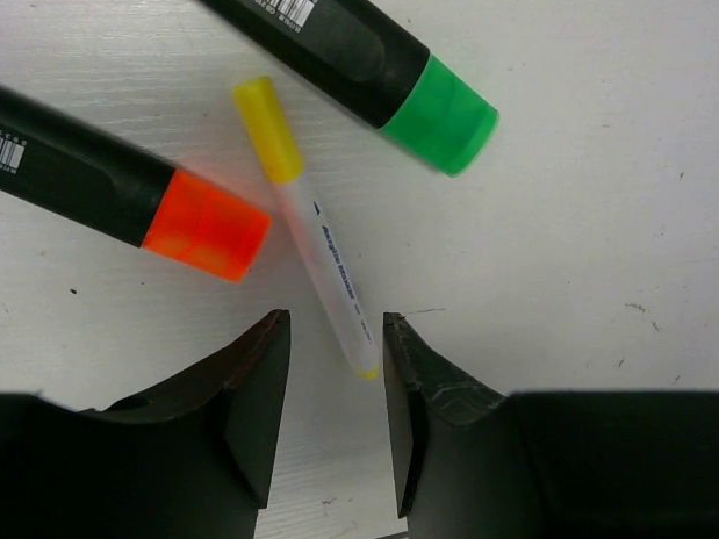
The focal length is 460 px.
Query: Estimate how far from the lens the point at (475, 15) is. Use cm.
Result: 14.3 centimeters
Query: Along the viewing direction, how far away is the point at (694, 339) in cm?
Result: 25.2 centimeters
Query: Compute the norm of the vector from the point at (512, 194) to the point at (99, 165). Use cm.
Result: 14.2 centimeters
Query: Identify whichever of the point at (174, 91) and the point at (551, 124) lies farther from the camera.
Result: the point at (551, 124)
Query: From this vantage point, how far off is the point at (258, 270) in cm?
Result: 16.4 centimeters
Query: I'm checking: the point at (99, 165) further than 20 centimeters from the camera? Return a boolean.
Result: false
